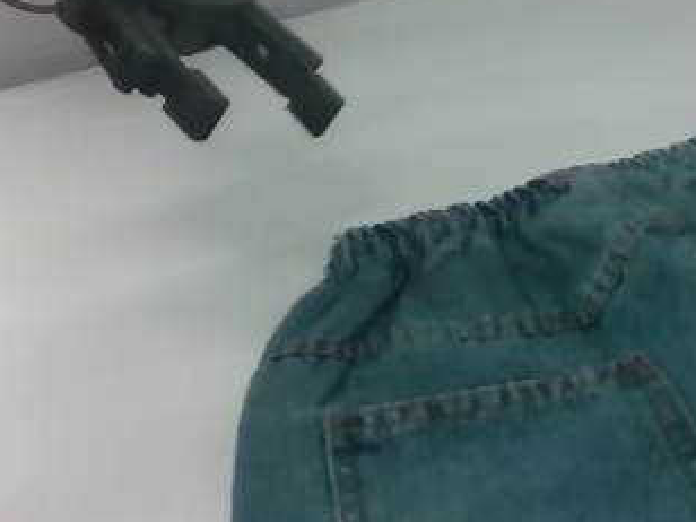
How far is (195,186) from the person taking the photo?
26.63 inches

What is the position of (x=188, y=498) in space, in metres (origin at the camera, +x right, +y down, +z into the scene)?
(-0.052, 0.078, 0.456)

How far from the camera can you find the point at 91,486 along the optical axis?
1.550 feet

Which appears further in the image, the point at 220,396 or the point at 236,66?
the point at 236,66

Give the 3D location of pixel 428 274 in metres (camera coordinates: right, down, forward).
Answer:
(0.032, 0.005, 0.539)

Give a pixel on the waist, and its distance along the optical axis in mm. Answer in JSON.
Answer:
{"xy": [475, 218], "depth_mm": 566}

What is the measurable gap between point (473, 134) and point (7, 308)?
230 millimetres

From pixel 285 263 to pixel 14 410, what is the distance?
127mm

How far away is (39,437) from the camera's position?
0.507 meters

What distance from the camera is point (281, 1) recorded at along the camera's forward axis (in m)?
0.882

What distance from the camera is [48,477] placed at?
0.483 meters

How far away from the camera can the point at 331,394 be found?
0.485 meters

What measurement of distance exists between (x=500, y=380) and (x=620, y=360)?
0.138ft

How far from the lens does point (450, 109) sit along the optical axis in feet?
2.292

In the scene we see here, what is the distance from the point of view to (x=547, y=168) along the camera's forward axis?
61.2 cm

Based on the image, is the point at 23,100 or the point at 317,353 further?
the point at 23,100

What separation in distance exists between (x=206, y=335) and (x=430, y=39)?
317mm

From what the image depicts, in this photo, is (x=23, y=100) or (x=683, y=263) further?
(x=23, y=100)
